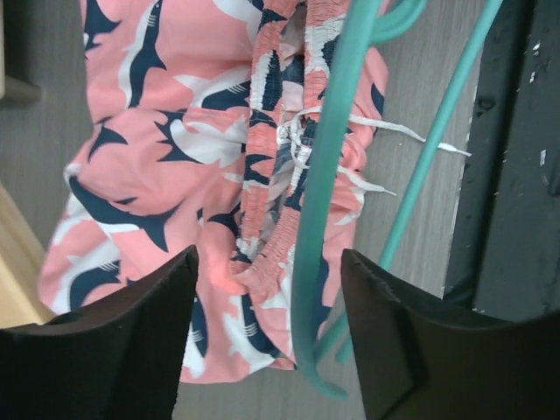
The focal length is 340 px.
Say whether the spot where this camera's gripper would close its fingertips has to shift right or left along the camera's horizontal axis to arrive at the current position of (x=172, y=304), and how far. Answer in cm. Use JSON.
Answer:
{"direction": "left", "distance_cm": 3.1}

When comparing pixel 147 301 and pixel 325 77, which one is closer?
pixel 147 301

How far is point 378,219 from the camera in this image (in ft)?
1.074

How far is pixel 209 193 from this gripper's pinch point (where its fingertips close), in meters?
0.160

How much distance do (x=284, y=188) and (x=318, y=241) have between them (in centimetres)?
20.2

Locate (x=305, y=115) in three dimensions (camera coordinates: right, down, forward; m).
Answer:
(0.021, -0.082, 0.293)

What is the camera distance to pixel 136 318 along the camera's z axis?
0.263 ft

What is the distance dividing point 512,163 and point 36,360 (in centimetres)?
35.5

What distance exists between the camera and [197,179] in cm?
30.7

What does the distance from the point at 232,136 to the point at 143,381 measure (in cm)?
25.2

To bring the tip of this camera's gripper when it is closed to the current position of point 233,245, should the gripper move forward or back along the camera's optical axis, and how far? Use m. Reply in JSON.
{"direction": "forward", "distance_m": 0.160}

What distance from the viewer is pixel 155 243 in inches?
10.76

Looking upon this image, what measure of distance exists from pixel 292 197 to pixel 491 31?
0.756ft

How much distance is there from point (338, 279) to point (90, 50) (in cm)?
33.6

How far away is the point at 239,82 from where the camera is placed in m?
0.314

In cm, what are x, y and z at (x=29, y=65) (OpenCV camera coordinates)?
(-29.4, -17.1, 39.7)

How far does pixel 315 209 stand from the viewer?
0.106 m

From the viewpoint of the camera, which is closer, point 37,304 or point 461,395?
point 461,395

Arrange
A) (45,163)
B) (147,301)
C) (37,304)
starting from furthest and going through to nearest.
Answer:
(45,163)
(37,304)
(147,301)

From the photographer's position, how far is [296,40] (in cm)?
29.9

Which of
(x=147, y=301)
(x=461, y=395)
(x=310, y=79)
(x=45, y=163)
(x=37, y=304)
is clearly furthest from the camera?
(x=45, y=163)

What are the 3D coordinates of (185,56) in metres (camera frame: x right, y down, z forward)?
(-0.087, -0.143, 0.313)

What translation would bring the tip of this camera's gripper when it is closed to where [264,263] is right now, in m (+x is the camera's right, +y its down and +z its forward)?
(-0.011, 0.027, 0.151)

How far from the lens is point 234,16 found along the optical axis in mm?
314

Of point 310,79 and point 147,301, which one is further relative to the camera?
point 310,79

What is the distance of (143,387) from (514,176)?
0.333m

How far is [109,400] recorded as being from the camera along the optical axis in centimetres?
6.9
